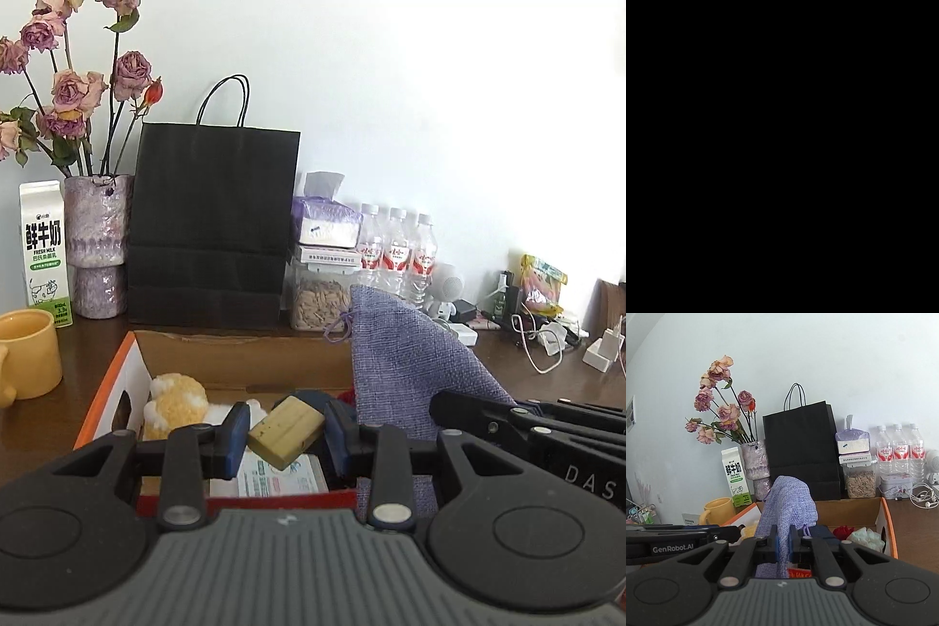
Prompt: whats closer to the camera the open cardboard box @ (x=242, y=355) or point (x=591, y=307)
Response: The nearer one is the open cardboard box @ (x=242, y=355).

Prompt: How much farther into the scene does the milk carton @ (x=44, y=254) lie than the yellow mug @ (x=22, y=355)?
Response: Depth difference is 137 mm.

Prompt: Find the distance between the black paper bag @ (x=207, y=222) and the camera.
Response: That's 528 mm.

